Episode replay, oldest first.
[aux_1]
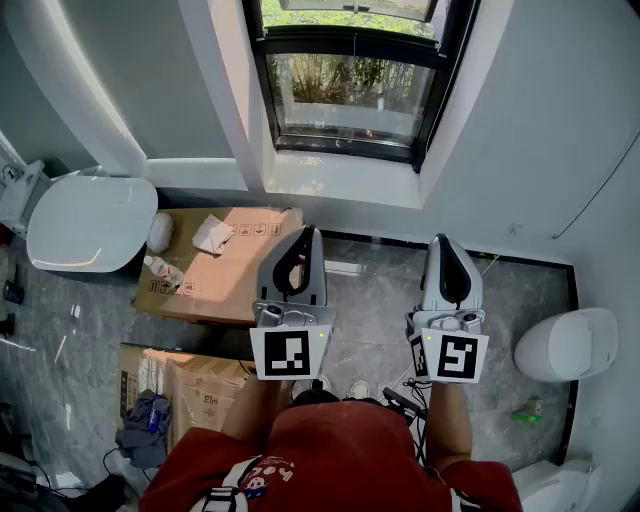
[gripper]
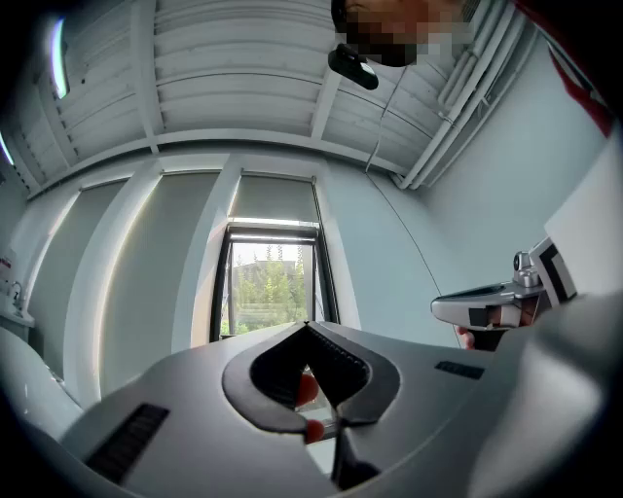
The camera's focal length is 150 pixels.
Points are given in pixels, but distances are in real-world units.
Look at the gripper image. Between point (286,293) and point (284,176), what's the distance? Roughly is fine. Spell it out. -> one hundred twelve centimetres
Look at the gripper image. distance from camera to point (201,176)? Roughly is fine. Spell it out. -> one hundred fourteen centimetres
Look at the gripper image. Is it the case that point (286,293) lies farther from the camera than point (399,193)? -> no
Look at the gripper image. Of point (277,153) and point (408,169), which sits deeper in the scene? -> point (408,169)
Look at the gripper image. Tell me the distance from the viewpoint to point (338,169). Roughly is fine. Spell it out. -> one hundred forty-one centimetres
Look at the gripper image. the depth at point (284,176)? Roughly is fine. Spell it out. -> one hundred thirty-nine centimetres
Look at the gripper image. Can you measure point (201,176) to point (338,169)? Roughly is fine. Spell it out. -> one hundred thirty-six centimetres
